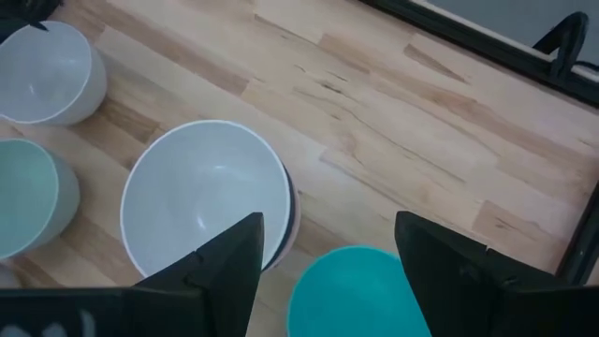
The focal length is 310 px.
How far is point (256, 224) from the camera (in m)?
0.095
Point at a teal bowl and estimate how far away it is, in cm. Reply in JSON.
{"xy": [38, 181], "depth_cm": 42.1}
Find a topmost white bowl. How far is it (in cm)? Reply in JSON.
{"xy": [52, 71], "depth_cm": 45.4}
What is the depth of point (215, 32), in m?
0.479
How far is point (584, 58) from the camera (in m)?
0.388
